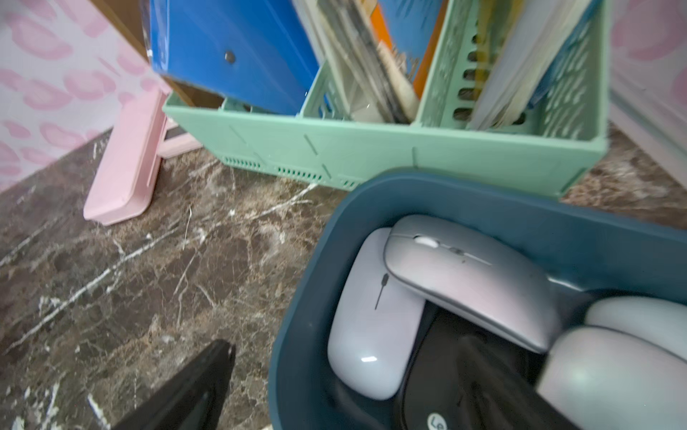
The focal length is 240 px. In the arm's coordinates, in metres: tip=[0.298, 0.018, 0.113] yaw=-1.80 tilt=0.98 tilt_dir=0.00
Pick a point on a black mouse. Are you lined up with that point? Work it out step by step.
Black mouse: pixel (438, 376)
Spot straight below the gripper: (378, 352)
Offset right in the picture ≈ 0.036 m
Offset up in the picture ≈ -0.012 m
Picture right, in the arm's axes = (cos(yaw), sin(yaw)) = (cos(-1.80), sin(-1.80)) = (-0.227, -0.974)
Picture up, in the arm's axes = (-sin(yaw), cos(yaw)) = (0.974, -0.227)
Move = offset right × picture right + offset up × picture up = 0.036 × (-0.227, -0.974) + (-0.012) × (0.974, -0.227) = (-0.020, -0.032) m
Goal = tip + move = (0.298, 0.018) + (-0.020, -0.032) = (0.278, -0.014) m
Distance to move = √((-0.020)² + (-0.032)²) = 0.038 m
Lined up (within 0.02 m)? 0.038 ≥ 0.02, so no
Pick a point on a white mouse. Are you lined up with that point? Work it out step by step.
White mouse: pixel (371, 315)
Spot straight below the gripper: (378, 352)
Offset right in the picture ≈ -0.003 m
Offset up in the picture ≈ 0.021 m
Picture right, in the arm's axes = (cos(yaw), sin(yaw)) = (cos(-1.80), sin(-1.80)) = (-0.227, -0.974)
Picture up, in the arm's axes = (-sin(yaw), cos(yaw)) = (0.974, -0.227)
Move = offset right × picture right + offset up × picture up = -0.003 × (-0.227, -0.974) + 0.021 × (0.974, -0.227) = (0.021, -0.002) m
Goal = tip + move = (0.298, 0.018) + (0.021, -0.002) = (0.319, 0.016) m
Distance to move = √(0.021² + (-0.002)²) = 0.021 m
Lined up (within 0.02 m)? 0.021 ≥ 0.02, so no
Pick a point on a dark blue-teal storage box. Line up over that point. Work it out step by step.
Dark blue-teal storage box: pixel (308, 298)
Spot straight below the gripper: (378, 352)
Offset right in the picture ≈ -0.037 m
Offset up in the picture ≈ 0.028 m
Picture right, in the arm's axes = (cos(yaw), sin(yaw)) = (cos(-1.80), sin(-1.80)) = (-0.227, -0.974)
Picture up, in the arm's axes = (-sin(yaw), cos(yaw)) = (0.974, -0.227)
Move = offset right × picture right + offset up × picture up = -0.037 × (-0.227, -0.974) + 0.028 × (0.974, -0.227) = (0.036, 0.030) m
Goal = tip + move = (0.298, 0.018) + (0.036, 0.030) = (0.334, 0.048) m
Distance to move = √(0.036² + 0.030²) = 0.047 m
Already lined up (within 0.02 m)? 0.047 ≥ 0.02, so no
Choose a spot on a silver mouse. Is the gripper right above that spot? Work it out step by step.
Silver mouse: pixel (468, 275)
Spot straight below the gripper: (378, 352)
Offset right in the picture ≈ 0.061 m
Offset up in the picture ≈ 0.039 m
Picture right, in the arm's axes = (cos(yaw), sin(yaw)) = (cos(-1.80), sin(-1.80)) = (-0.227, -0.974)
Picture up, in the arm's axes = (-sin(yaw), cos(yaw)) = (0.974, -0.227)
Move = offset right × picture right + offset up × picture up = 0.061 × (-0.227, -0.974) + 0.039 × (0.974, -0.227) = (0.024, -0.068) m
Goal = tip + move = (0.298, 0.018) + (0.024, -0.068) = (0.322, -0.050) m
Distance to move = √(0.024² + (-0.068)²) = 0.072 m
Lined up (within 0.02 m)? 0.072 ≥ 0.02, so no
